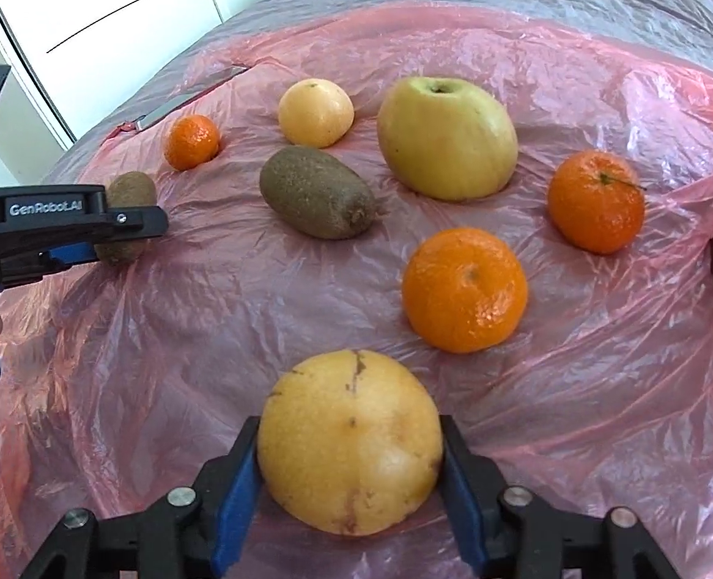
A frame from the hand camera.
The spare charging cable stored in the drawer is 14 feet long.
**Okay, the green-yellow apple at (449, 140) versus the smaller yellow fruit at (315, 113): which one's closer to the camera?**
green-yellow apple

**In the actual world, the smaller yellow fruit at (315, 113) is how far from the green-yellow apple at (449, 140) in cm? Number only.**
10.2

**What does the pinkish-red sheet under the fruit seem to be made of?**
It seems to be made of thin, crinkled plastic.

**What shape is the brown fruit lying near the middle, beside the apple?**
An elongated oval.

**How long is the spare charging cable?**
The spare charging cable is 14 feet long.

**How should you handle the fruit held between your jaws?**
Grip it gently to avoid bruising.

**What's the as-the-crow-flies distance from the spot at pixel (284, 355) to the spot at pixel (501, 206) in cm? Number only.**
12.1

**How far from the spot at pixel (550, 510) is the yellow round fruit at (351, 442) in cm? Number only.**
4.8

